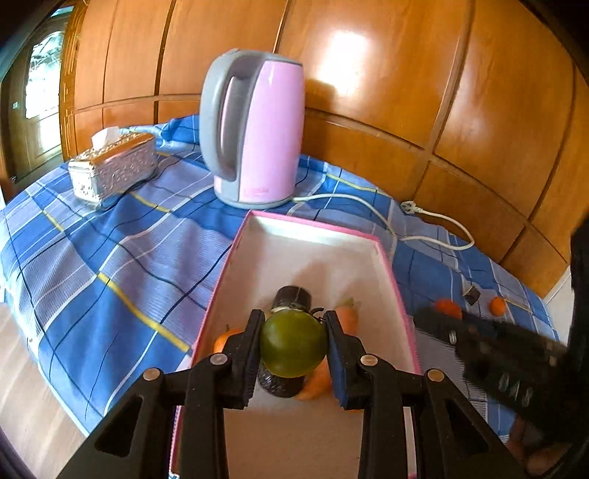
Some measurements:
Which is the far one, the point at <111, 329> or the point at <281, 104>?
The point at <281, 104> is the more distant one.
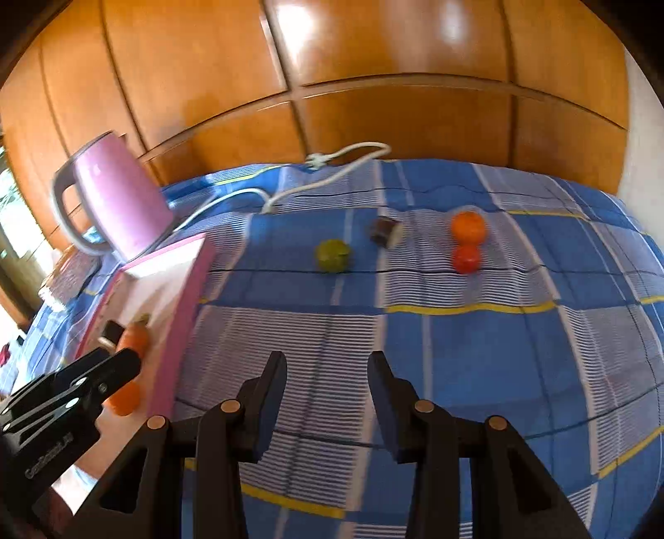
Which is the far one, the point at <445, 234> or the point at <413, 409>?
The point at <445, 234> is the more distant one.
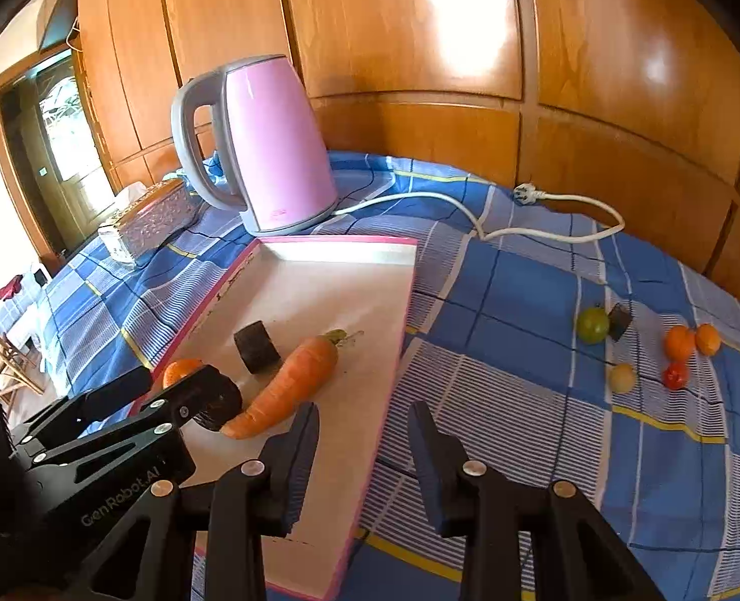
Which is the far one, the point at <235, 240> or the point at <295, 566>?
The point at <235, 240> is the more distant one.
